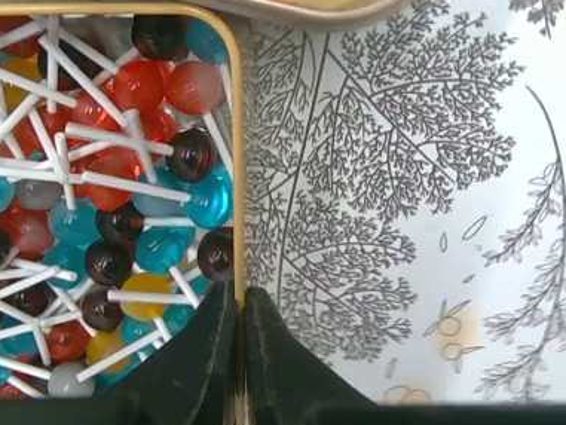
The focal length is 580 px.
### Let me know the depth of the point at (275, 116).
about 16.6 cm

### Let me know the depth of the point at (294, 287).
about 18.2 cm

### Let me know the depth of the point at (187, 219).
about 16.0 cm

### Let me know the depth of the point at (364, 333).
about 18.7 cm

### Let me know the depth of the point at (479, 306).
about 18.2 cm

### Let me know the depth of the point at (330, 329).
about 18.7 cm

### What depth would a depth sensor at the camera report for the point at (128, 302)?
about 16.5 cm

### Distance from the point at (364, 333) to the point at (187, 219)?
about 6.9 cm

